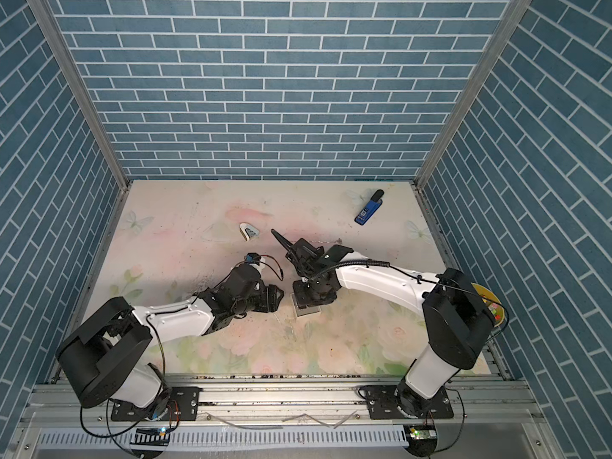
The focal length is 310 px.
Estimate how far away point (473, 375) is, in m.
0.815
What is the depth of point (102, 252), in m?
1.088
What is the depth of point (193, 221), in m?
1.117
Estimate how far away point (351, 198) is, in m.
1.199
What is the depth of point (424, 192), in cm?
127.8
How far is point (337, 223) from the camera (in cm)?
112.1
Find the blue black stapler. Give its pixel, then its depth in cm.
(365, 214), 110.2 cm
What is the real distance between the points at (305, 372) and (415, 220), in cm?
67.4
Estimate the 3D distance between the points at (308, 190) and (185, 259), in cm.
53.6
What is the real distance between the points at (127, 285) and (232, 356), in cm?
39.4
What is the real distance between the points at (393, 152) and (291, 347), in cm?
79.1
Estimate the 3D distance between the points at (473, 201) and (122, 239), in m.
1.150
